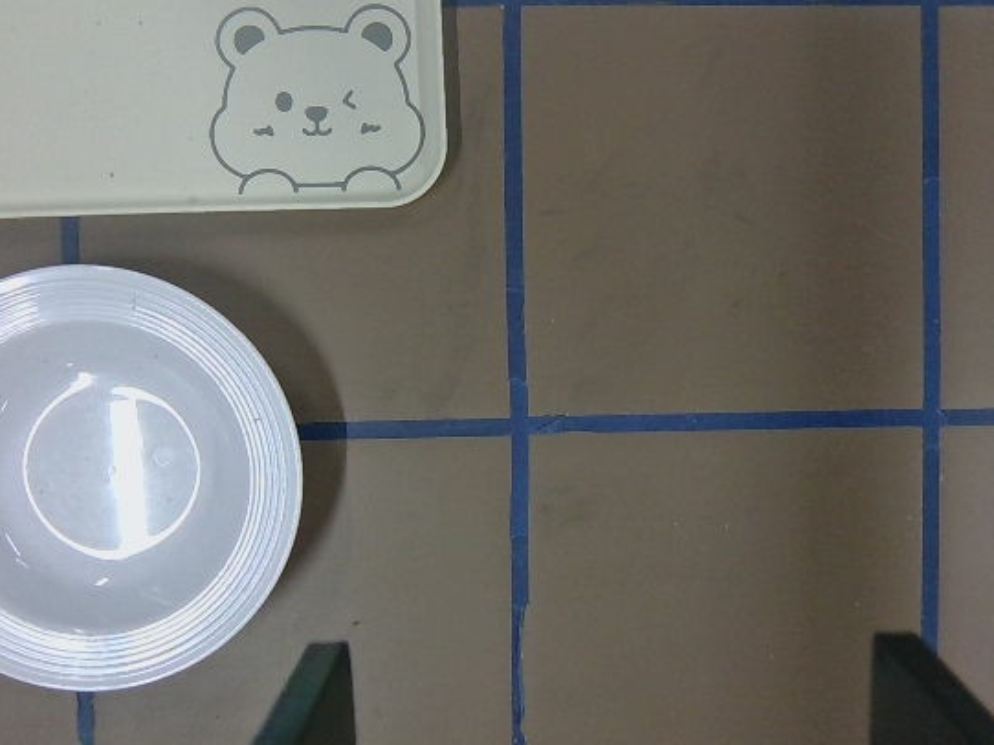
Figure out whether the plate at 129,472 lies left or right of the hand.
left
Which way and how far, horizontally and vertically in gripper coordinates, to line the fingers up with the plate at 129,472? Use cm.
left by 24.0 cm; down by 4.4 cm
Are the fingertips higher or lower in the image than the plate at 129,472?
lower
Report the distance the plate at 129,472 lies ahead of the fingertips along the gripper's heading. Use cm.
30.4 cm
